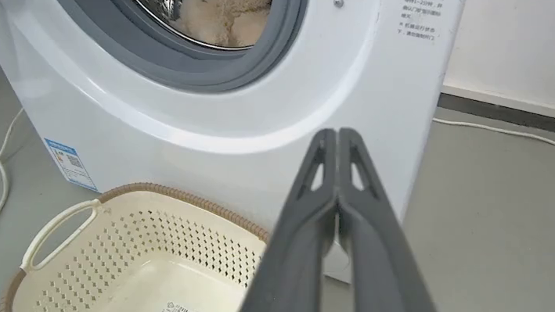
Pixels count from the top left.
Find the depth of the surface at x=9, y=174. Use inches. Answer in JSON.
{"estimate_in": 33.2}

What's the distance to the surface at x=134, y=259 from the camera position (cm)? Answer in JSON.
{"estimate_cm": 65.7}

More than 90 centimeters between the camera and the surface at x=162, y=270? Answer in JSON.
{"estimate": false}

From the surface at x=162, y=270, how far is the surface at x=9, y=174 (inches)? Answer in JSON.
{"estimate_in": 16.9}

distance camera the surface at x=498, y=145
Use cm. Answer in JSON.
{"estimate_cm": 81.6}

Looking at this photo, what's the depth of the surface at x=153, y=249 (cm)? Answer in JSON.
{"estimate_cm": 66.4}

